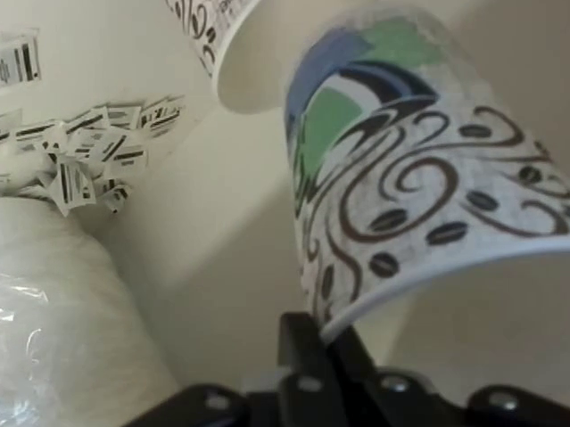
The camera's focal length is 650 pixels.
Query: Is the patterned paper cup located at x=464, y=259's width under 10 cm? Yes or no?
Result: yes
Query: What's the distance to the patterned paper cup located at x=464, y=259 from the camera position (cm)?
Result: The camera is 13.2 cm from the patterned paper cup located at x=464, y=259.
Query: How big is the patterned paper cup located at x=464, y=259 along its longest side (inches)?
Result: Roughly 4.9 in.
